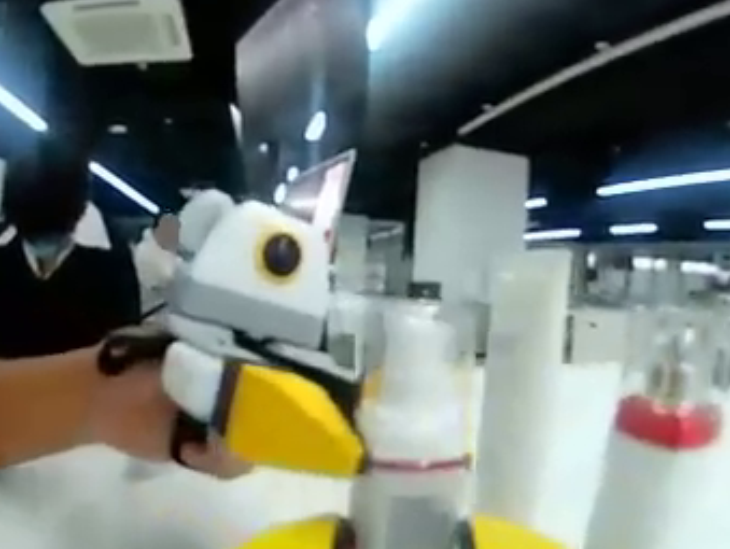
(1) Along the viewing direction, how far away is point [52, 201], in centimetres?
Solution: Roughly 67.4cm.
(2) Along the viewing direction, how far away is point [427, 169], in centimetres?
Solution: Roughly 551.9cm.
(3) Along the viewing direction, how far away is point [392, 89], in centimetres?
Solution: Roughly 415.6cm.
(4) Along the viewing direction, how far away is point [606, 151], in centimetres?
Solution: Roughly 463.6cm.
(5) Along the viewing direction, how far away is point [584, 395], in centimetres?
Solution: Roughly 71.7cm.
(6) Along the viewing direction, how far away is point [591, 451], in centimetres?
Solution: Roughly 46.4cm.
